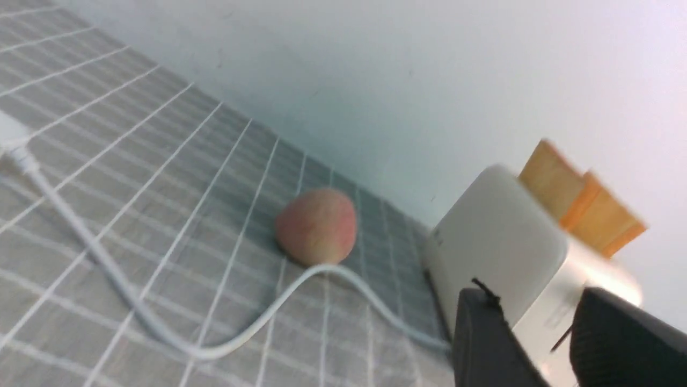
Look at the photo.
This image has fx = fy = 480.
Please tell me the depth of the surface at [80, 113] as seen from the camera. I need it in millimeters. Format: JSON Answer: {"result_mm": 451}
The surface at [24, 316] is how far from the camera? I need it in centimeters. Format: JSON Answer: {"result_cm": 26.0}
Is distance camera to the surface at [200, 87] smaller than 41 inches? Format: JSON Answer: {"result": true}
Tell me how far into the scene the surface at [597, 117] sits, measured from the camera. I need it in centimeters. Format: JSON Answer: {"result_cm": 71.7}
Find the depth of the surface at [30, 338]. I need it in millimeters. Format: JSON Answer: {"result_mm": 253}
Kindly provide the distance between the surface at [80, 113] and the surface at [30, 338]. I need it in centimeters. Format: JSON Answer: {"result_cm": 26.3}
